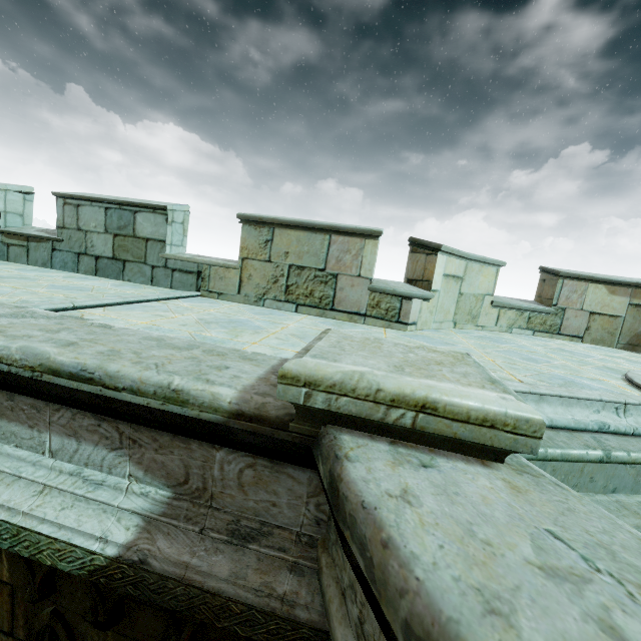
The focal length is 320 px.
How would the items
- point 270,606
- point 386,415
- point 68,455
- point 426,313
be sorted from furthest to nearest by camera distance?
point 426,313, point 68,455, point 270,606, point 386,415

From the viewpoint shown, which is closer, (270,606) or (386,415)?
(386,415)

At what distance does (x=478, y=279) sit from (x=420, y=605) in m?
6.40

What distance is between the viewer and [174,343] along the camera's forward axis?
6.83ft

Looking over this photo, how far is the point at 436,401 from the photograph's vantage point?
1.17 meters

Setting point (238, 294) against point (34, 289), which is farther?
point (238, 294)

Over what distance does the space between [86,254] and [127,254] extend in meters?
0.88

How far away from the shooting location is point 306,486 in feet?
5.23

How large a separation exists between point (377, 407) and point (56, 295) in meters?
4.04

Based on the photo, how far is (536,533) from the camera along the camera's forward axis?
887 millimetres

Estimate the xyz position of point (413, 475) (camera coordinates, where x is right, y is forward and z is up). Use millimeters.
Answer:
(310, 1072, -518)

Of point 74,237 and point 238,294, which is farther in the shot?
point 74,237

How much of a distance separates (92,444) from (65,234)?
5.79 metres

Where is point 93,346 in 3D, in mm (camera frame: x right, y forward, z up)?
(-1275, 1802, -144)

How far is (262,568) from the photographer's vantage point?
62.2 inches

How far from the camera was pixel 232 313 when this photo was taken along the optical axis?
4344 mm

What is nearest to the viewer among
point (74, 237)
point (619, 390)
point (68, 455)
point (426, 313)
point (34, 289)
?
point (68, 455)

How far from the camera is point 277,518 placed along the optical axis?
1649 millimetres

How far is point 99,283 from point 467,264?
631cm

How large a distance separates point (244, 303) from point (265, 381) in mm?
3958

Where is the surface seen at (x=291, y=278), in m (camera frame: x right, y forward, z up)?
(-0.46, 5.22, 0.68)

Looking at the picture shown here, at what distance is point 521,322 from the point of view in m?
6.86

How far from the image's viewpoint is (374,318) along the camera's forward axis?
199 inches
